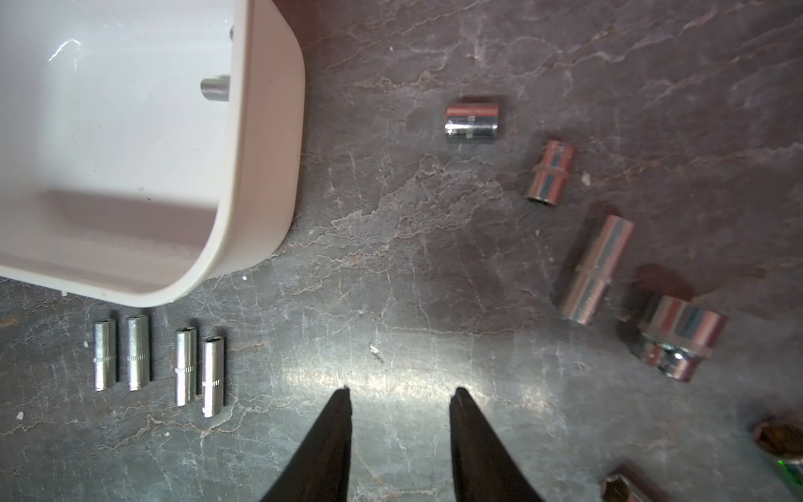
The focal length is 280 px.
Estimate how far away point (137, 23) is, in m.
0.192
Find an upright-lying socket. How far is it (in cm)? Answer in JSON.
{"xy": [595, 270], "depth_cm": 12.7}
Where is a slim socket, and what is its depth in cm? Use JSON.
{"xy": [213, 344], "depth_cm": 18.1}
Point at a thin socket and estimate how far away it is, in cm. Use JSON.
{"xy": [104, 359], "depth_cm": 20.3}
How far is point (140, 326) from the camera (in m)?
0.197
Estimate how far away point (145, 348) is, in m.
0.199
